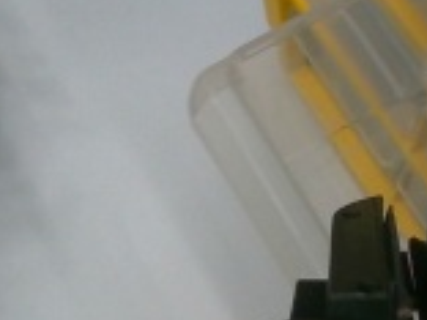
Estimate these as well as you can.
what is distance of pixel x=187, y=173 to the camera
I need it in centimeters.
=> 45.3
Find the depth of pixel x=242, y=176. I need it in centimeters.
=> 13.4
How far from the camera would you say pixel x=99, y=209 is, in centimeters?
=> 45.7
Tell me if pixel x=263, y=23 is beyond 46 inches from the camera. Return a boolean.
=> False
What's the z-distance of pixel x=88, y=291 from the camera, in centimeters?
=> 43.7
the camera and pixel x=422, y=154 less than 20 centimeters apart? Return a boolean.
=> False
